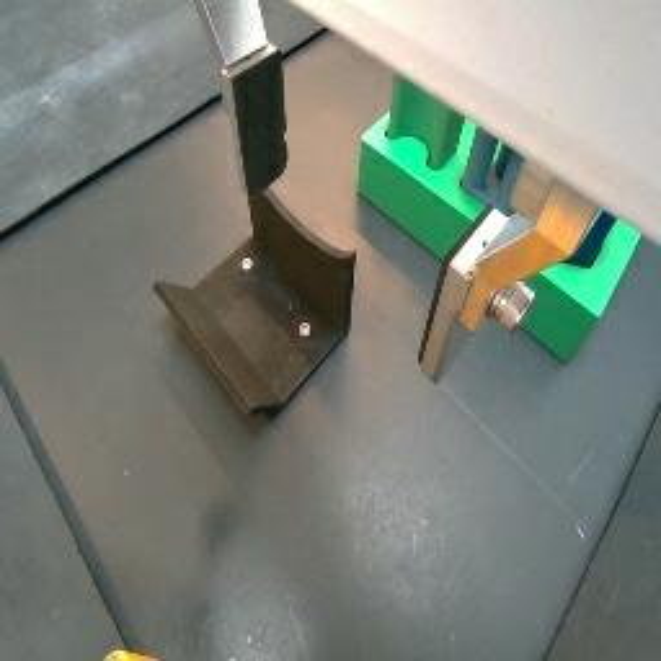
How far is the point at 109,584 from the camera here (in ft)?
0.852

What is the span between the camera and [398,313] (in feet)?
1.164

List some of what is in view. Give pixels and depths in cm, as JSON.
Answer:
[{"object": "board", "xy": [404, 202], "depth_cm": 38.0}, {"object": "fixture", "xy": [259, 318], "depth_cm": 34.3}]

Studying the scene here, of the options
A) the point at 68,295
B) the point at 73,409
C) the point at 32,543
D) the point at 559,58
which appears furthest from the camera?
the point at 68,295

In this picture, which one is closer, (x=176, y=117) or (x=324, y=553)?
(x=324, y=553)

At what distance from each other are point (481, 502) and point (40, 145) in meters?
0.474

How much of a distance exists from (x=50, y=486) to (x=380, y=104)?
0.444 metres

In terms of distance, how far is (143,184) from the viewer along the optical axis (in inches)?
16.78

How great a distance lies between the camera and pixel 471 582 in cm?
26.2

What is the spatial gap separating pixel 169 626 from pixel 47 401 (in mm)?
169

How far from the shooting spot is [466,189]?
34.5cm

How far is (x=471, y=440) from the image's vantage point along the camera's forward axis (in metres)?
0.304

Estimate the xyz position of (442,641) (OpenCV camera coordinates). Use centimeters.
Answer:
(7.4, 14.5, 24.8)

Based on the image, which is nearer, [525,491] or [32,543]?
[32,543]

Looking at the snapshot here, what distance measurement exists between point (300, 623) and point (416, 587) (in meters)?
0.077

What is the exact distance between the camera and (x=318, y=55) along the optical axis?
1.758 feet

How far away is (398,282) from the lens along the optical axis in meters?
0.370

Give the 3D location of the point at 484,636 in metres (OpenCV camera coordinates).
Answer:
(0.100, 0.143, 0.249)
